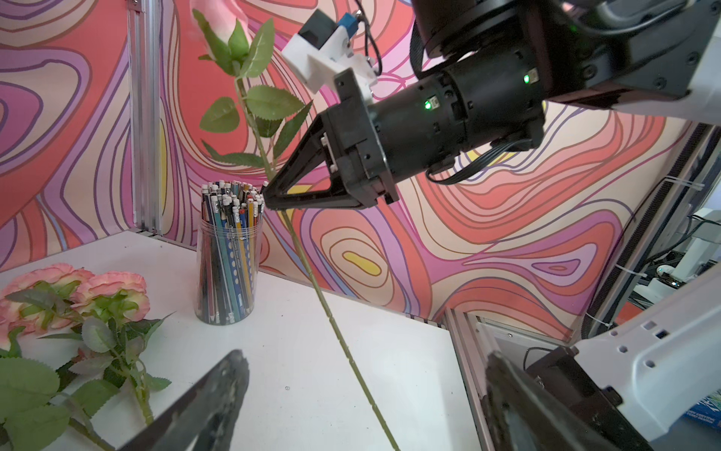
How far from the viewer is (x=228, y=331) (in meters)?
0.371

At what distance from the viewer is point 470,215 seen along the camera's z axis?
20.15 inches

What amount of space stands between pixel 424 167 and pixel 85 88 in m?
0.617

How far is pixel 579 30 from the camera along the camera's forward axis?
0.446ft

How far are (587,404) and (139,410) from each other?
427 millimetres

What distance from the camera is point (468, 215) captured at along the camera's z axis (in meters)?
0.512

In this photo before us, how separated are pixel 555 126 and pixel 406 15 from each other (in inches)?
12.56

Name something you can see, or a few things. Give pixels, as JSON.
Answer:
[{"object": "pink rose", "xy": [308, 270]}]

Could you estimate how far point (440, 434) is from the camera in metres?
0.313

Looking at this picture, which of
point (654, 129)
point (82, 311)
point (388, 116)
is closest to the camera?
point (388, 116)

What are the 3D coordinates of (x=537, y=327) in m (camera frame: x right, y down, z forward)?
(0.396, 0.222, 0.567)

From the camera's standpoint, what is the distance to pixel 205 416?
0.076m

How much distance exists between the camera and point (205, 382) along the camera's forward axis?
0.078 meters

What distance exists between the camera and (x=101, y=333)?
267mm

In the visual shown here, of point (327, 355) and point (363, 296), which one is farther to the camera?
point (363, 296)

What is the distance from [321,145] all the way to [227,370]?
5.61 inches

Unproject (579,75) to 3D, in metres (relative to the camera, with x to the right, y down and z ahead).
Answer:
(0.125, -0.079, 0.144)

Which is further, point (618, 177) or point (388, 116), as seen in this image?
point (618, 177)
